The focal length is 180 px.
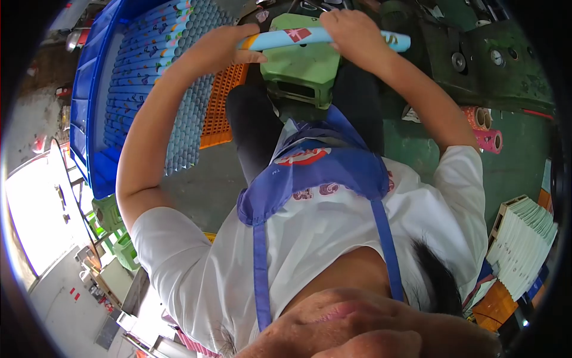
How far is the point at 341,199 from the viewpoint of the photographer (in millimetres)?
234

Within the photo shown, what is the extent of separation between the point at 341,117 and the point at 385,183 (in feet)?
1.201

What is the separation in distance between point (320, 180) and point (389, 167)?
127 mm

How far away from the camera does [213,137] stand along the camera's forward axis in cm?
91.8

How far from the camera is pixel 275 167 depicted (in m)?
0.278

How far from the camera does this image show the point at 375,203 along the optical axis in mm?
201

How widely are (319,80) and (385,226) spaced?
1.802 feet

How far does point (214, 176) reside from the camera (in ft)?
4.136

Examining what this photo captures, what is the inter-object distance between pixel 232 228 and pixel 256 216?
1.33 inches

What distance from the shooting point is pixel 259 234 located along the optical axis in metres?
0.207

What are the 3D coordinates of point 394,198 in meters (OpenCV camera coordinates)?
(0.128, 0.020, 0.189)

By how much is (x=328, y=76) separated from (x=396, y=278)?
2.015 ft

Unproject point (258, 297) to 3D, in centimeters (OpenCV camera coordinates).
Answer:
(-2.8, 11.6, 15.6)

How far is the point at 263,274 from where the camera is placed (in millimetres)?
171

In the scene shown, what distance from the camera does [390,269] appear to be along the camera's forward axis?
0.147 metres

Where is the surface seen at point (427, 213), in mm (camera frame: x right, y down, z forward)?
(161, 36, 162)

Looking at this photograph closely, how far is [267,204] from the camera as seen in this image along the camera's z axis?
230 mm
